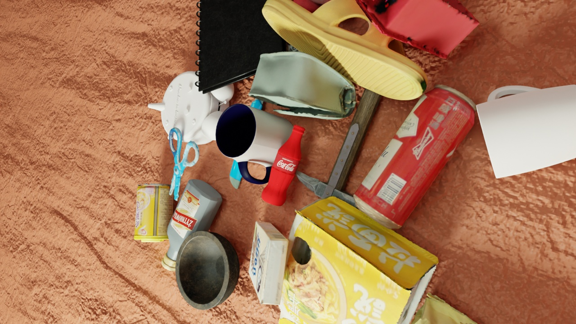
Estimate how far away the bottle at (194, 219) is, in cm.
72.4
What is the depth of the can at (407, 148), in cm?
48.2
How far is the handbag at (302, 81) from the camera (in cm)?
56.0
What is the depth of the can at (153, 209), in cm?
76.6
